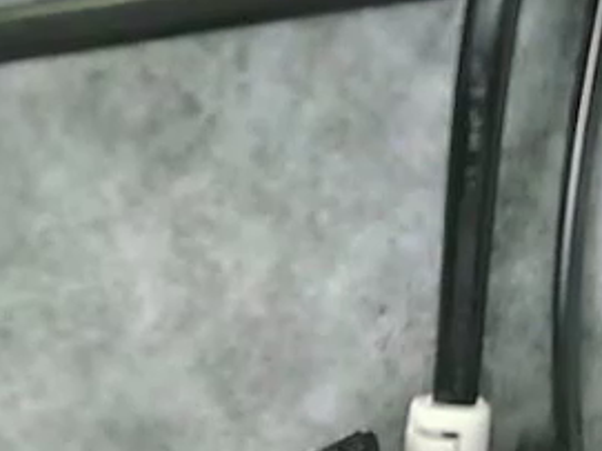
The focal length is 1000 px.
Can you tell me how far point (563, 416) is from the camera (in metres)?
0.115

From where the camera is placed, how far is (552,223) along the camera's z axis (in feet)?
0.369

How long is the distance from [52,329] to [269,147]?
0.033 m

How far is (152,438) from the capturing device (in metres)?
0.122

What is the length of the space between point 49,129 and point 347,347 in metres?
0.040

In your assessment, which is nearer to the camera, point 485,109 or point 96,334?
point 485,109

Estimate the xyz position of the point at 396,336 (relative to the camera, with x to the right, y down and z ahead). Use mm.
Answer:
(11, 13, 117)

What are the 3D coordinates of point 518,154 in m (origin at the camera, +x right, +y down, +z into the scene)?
(0.024, -0.008, 0.111)

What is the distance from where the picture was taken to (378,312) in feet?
0.383

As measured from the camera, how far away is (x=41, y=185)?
0.117 meters

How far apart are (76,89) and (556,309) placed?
0.058 metres

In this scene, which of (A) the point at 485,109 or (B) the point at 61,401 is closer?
(A) the point at 485,109

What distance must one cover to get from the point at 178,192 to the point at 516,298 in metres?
0.040

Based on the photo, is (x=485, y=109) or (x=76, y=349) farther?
(x=76, y=349)

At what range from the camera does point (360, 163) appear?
4.45 inches

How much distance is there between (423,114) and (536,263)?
0.022m

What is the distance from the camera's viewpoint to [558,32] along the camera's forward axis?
0.108m

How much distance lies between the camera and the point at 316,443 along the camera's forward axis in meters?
0.121

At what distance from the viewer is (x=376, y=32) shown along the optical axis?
0.361 feet

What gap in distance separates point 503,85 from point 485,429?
0.040 m

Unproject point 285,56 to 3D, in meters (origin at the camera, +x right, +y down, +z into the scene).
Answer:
(-0.001, -0.018, 0.111)
